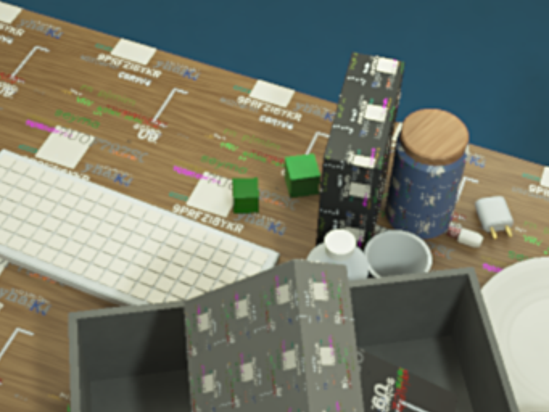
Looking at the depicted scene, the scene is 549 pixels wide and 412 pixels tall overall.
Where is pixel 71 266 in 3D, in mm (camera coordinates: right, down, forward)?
(-219, 66, 1206)

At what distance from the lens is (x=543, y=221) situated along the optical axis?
1.282m

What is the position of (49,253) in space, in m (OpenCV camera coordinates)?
(-0.245, 0.052, 1.217)

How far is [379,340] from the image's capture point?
1.158m

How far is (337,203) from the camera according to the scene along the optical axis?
113.1 centimetres

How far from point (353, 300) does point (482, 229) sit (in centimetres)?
25.7

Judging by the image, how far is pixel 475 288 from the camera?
1071mm

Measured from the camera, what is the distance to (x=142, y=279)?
47.14 inches

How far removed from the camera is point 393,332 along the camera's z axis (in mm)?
1150

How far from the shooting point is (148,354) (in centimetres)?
111.1

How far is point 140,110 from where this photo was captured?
1381mm

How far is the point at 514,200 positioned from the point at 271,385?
0.550 meters

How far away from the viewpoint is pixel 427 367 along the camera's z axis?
1148mm

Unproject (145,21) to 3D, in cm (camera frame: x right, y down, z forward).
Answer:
(-33.6, -48.4, 288.6)
